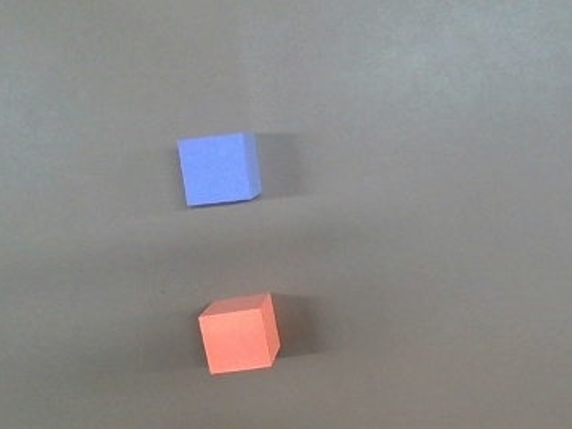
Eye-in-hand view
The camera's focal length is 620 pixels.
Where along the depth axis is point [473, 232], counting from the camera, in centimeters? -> 61.5 cm
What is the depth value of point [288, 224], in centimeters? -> 64.1 cm
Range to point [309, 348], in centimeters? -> 65.7 cm
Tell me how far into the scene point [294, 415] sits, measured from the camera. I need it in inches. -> 26.4 in
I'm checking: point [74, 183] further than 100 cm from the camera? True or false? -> false
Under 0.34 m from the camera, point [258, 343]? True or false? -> false
